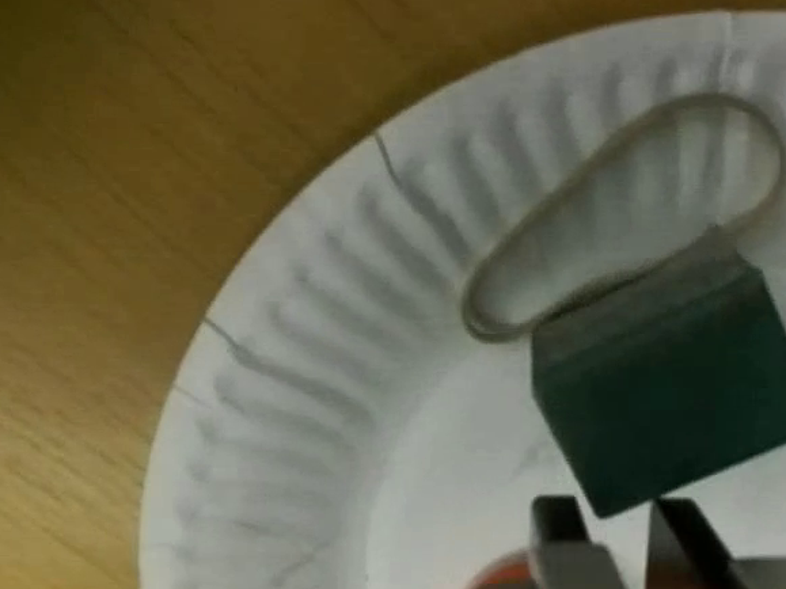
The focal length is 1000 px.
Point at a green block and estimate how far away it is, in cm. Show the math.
Position in the image: (665, 368)
Endpoints: (548, 423), (781, 324)
Apparent size = √((781 - 548)² + (423 - 324)²) = 253 px
Actual size ≈ 3.6 cm
Distance = focal length · actual size / apparent size = 1000 · 3.6 / 253 = 14.2 cm
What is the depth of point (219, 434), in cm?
19.2
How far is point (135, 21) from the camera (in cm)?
18.5
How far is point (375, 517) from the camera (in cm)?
20.6
